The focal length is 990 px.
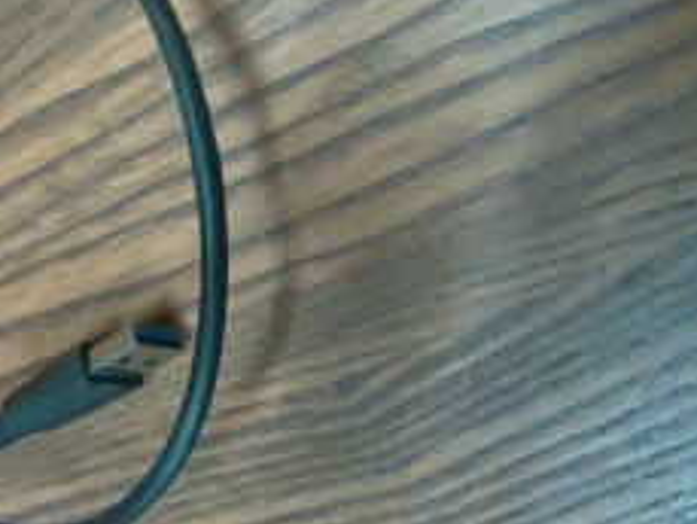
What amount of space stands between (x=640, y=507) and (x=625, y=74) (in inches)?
2.88

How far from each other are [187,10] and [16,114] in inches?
1.67

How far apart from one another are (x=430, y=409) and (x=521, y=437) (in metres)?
0.02

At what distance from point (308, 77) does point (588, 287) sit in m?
0.06

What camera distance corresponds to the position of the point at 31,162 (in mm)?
185

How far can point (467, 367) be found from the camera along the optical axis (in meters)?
0.17

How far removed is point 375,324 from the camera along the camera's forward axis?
0.17 m

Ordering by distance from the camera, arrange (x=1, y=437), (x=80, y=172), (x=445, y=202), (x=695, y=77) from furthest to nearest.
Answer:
(x=1, y=437) > (x=80, y=172) > (x=445, y=202) > (x=695, y=77)

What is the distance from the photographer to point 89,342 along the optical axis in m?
0.20

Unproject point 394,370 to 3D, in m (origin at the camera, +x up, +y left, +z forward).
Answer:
(-0.018, -0.008, 0.175)

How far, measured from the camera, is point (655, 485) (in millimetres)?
166

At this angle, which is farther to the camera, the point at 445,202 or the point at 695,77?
the point at 445,202

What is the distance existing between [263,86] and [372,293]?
0.04m

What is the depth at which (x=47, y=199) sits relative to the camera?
0.614 ft

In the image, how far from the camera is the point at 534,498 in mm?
175

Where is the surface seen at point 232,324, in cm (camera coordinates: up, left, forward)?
(-1.1, 2.1, 18.3)

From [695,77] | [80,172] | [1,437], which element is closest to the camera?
[695,77]

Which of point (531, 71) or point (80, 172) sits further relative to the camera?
point (80, 172)

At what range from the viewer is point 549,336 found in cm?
16.2

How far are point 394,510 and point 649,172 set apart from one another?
0.08m

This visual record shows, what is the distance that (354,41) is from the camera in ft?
0.51

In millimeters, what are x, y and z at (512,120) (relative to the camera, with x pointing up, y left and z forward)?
(22, -25, 150)

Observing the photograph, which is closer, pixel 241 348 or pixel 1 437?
pixel 241 348
